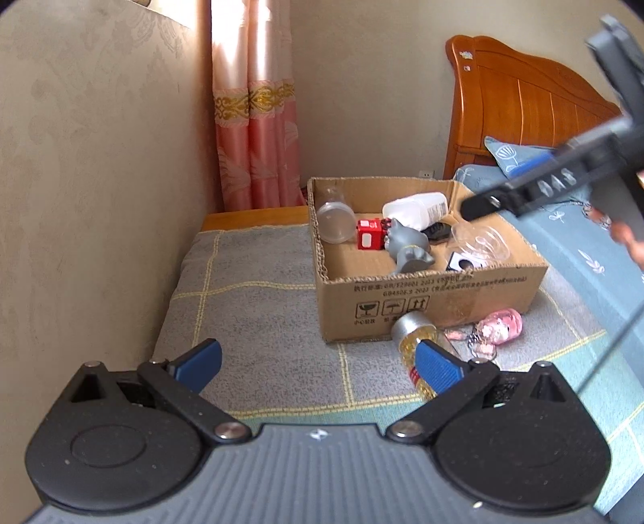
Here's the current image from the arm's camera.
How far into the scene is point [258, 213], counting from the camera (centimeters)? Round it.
50
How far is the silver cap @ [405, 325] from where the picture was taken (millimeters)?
254
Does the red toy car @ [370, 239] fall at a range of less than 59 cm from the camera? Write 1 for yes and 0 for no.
1
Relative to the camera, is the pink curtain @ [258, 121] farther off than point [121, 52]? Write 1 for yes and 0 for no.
1
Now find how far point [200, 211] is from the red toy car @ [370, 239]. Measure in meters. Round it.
0.33
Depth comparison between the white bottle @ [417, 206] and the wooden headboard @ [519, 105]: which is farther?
wooden headboard
